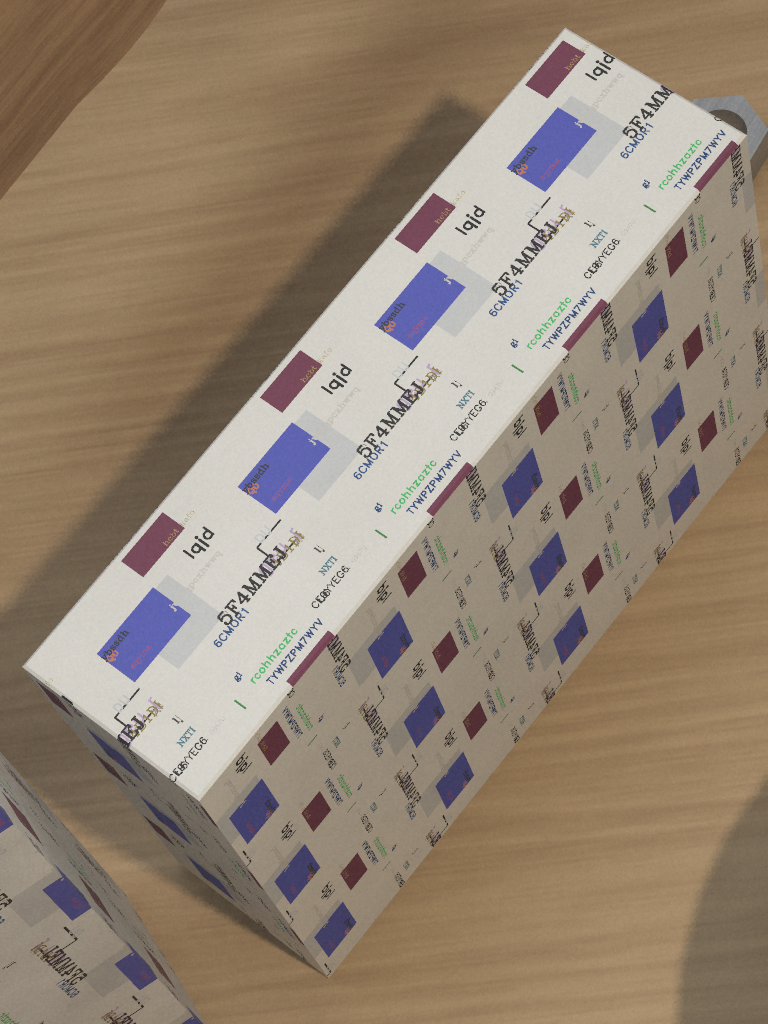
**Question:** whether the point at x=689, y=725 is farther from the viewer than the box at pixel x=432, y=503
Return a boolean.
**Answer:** true

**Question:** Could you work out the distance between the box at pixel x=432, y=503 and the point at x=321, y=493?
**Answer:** 2.7 centimeters

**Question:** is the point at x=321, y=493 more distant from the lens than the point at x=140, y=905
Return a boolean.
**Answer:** false

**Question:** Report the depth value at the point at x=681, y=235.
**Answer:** 74.4 centimeters

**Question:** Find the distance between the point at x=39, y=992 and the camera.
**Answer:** 73.7 centimeters

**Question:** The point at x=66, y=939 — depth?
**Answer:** 72.0 centimeters

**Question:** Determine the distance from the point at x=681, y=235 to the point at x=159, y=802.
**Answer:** 19.4 centimeters

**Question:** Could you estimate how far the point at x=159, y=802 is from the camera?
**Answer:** 76.0 centimeters

